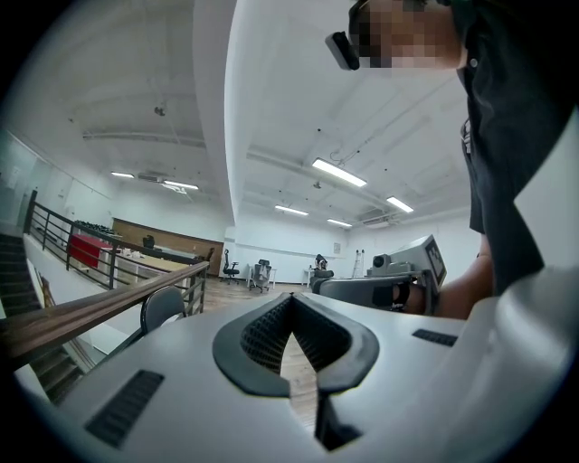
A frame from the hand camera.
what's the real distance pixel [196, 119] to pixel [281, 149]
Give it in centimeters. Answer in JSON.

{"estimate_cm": 196.3}

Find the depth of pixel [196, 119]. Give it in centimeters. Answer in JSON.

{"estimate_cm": 199.1}

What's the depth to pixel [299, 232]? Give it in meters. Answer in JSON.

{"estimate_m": 6.179}

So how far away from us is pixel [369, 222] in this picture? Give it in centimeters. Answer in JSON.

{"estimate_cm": 531.5}

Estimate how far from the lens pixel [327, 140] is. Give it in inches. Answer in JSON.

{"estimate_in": 100.5}

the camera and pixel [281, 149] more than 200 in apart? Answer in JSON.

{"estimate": false}

